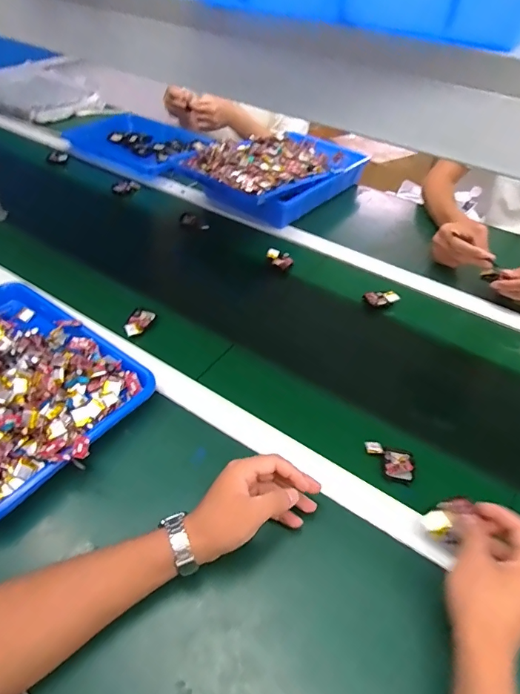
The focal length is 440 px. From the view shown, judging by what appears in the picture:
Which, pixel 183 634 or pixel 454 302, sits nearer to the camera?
pixel 183 634

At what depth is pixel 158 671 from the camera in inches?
14.59

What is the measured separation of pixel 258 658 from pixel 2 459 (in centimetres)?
32.3

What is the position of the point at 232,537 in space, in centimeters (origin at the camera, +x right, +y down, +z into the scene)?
(-2.5, 17.3, 39.6)

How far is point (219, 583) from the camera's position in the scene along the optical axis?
0.422 meters

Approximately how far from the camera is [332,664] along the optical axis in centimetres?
38.7

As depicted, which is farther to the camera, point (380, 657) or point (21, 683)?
point (380, 657)

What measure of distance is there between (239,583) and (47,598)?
0.172 m

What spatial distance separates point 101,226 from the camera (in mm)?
948

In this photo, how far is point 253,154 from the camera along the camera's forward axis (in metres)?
0.848

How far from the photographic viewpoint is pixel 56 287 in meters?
0.964

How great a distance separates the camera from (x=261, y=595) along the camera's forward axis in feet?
1.387

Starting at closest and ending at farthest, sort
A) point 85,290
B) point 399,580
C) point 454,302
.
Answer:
point 399,580, point 454,302, point 85,290

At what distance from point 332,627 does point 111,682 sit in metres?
0.198

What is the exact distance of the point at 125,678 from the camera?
365 millimetres

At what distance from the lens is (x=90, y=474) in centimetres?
50.1

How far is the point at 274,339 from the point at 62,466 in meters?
0.467

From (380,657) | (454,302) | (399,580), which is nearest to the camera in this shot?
(380,657)

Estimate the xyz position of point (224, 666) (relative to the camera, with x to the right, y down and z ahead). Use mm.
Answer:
(-31, 276, 377)

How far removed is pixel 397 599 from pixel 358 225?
0.771m

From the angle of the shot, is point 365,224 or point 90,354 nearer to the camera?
point 90,354

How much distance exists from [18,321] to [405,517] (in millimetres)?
577

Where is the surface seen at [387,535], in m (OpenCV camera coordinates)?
(0.134, 0.197, 0.454)
